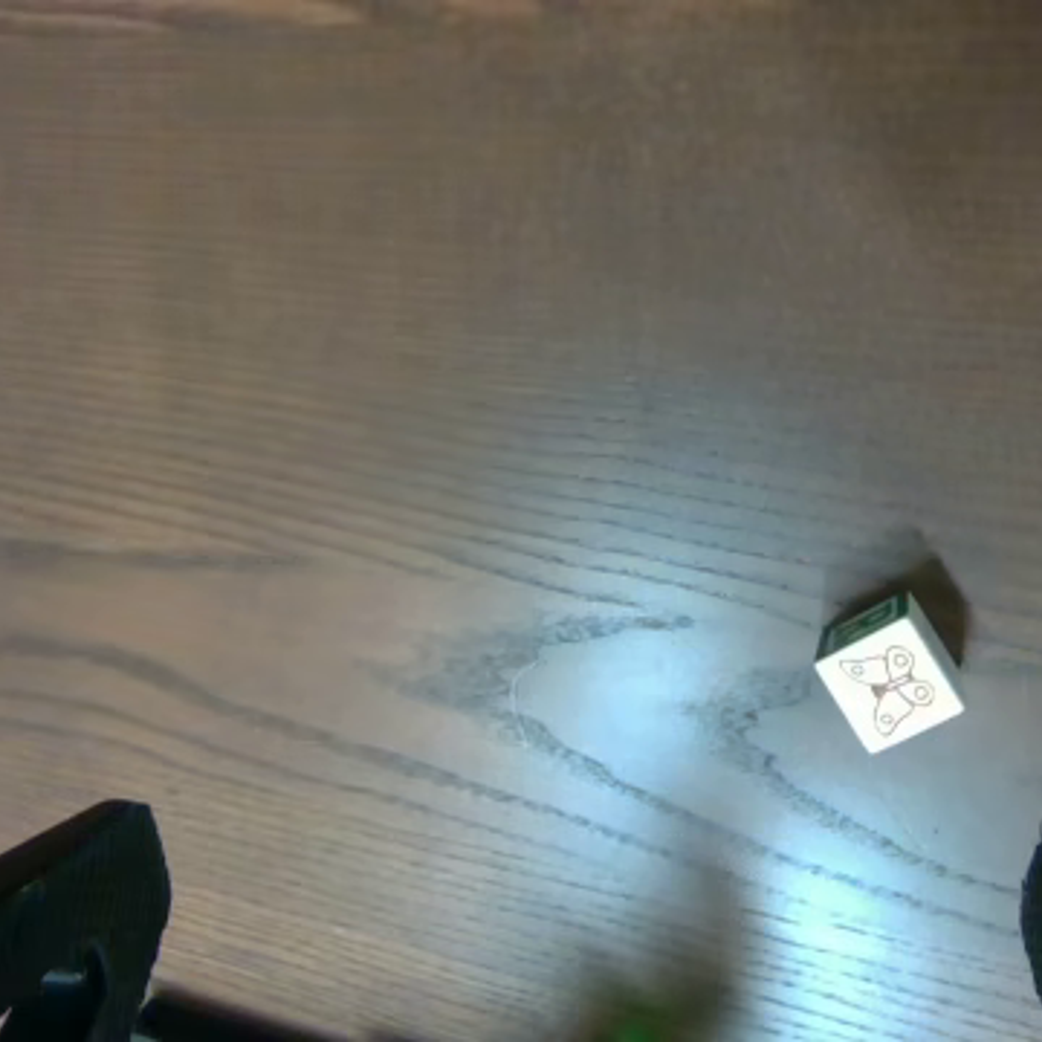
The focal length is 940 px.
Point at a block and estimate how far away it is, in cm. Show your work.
Pixel: (884, 661)
Edges: (835, 700), (942, 646)
Apparent size = √((942 - 835)² + (700 - 646)²) = 120 px
Real size ≈ 3.2 cm
Distance from the camera = focal length × real size / apparent size = 940 × 3.2 / 120 = 25.1 cm
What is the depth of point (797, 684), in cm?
29.7
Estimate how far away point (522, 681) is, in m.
0.326
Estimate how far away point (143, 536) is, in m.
0.364
